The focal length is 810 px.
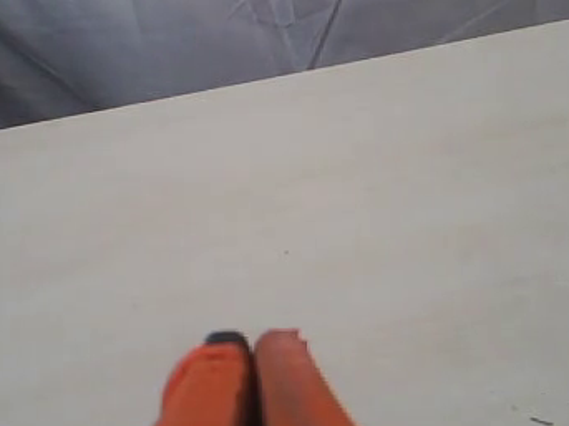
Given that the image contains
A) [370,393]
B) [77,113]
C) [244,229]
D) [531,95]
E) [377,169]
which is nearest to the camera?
[370,393]

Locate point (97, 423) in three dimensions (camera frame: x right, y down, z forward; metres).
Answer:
(-0.087, 0.098, 0.382)

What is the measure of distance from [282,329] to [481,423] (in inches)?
4.32

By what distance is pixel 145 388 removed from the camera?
398 mm

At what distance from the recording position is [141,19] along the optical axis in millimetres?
801

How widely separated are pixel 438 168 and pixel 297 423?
451 mm

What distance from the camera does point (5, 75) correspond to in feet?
3.011

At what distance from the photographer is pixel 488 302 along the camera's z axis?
0.415 m

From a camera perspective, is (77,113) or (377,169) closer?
(377,169)

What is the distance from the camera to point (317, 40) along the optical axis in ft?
2.696

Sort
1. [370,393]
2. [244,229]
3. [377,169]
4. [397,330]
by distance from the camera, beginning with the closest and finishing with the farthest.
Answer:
[370,393] → [397,330] → [244,229] → [377,169]

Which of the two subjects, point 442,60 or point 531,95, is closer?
point 531,95

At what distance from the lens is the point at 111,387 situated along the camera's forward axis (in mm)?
402

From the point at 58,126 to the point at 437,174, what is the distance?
0.323 m

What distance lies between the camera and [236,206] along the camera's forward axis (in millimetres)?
524

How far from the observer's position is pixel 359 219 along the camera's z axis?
0.491 m

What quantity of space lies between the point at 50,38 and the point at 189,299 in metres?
0.500

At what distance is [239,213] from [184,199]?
0.148ft

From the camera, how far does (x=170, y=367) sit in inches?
16.04

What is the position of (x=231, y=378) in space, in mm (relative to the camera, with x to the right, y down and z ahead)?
(-6, 20, 100)

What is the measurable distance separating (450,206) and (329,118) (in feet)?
0.498

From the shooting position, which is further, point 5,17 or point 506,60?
point 5,17

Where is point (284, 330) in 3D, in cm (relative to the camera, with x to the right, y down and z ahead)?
(0.0, 5.9, 41.6)
